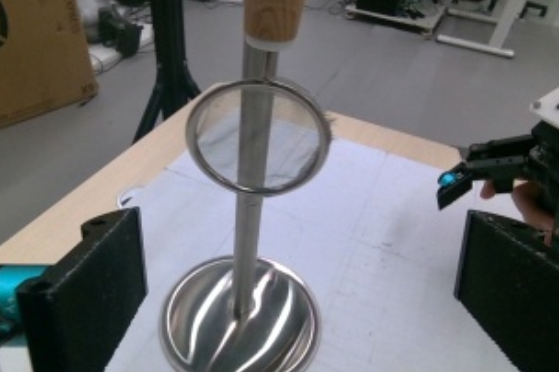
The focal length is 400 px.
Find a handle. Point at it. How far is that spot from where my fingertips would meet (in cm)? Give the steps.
Where the fingertips would meet: pixel (295, 236), depth ≈ 11.4 cm
Handle: pixel (262, 13), depth ≈ 18.3 cm
Ahead = object depth − fingertip depth = 18.3 − 11.4 = 6.9 cm
Right of the fingertips ≈ -0.9 cm
Down from the fingertips ≈ -9.8 cm
Straight-line distance = √(ahead² + right² + down²) = √(6.9² + (-0.9)² + (-9.8)²) = 12.0 cm
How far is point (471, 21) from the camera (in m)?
3.294
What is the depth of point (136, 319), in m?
0.362
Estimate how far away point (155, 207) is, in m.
0.473
